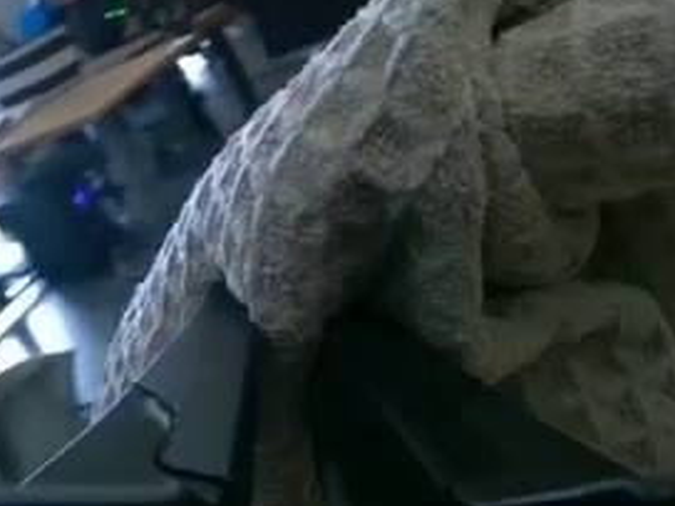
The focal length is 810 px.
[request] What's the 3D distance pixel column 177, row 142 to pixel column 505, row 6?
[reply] 352 centimetres
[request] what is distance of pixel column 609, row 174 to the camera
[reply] 10 centimetres
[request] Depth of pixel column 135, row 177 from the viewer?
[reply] 306 centimetres
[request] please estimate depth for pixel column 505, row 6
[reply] 10 centimetres
